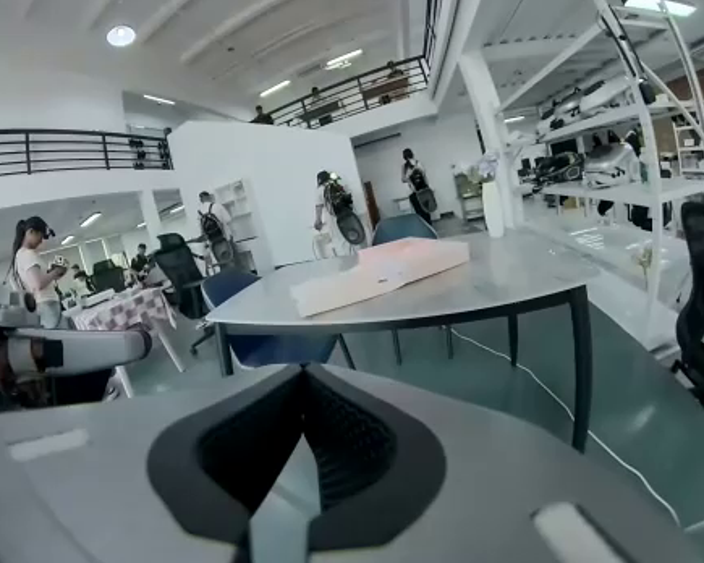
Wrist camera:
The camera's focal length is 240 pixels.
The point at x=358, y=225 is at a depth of 288cm.
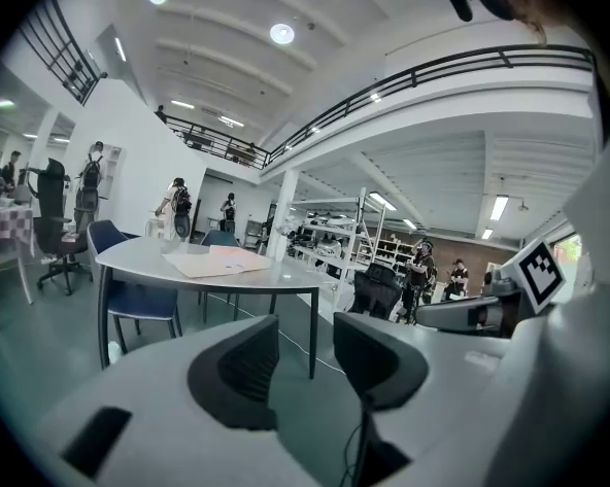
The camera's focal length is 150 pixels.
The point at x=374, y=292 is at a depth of 147cm.
